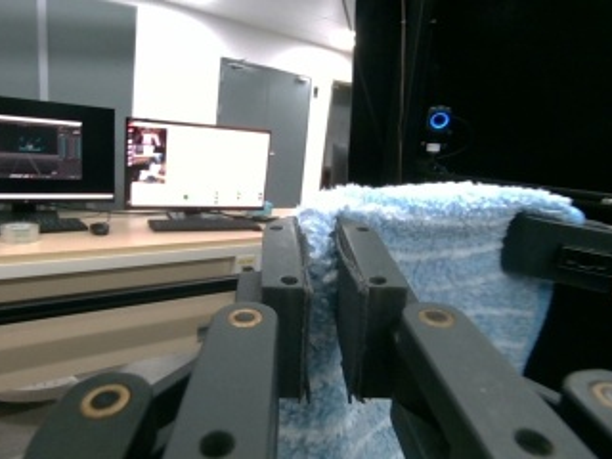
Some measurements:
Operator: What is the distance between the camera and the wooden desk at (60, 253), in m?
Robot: About 1.141 meters from the camera.
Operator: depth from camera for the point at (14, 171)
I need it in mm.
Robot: It's 1346 millimeters away.
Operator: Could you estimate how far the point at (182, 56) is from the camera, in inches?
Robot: Looks like 162.5 inches.
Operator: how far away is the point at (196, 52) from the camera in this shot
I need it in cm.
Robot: Depth: 421.1 centimeters.
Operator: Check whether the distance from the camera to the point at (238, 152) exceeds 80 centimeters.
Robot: yes
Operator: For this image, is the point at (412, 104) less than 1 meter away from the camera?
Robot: no
